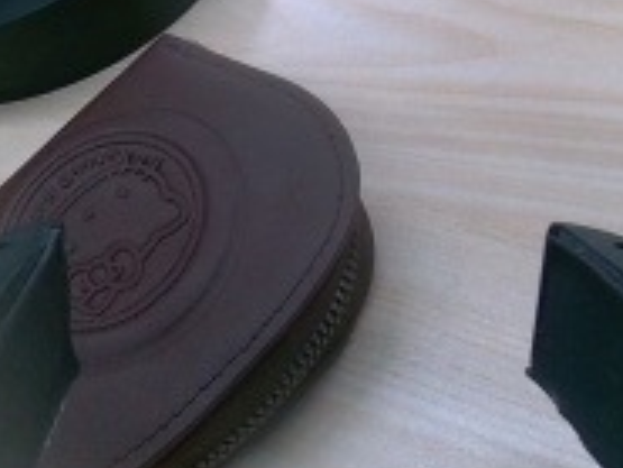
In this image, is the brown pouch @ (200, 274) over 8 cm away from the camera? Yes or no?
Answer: Yes
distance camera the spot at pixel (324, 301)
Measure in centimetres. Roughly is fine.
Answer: 14 cm
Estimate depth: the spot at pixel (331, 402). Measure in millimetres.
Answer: 155 mm
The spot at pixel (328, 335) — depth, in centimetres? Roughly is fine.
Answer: 15 cm
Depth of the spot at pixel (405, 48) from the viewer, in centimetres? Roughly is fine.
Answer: 21 cm
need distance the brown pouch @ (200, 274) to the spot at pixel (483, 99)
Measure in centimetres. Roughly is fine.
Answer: 9 cm
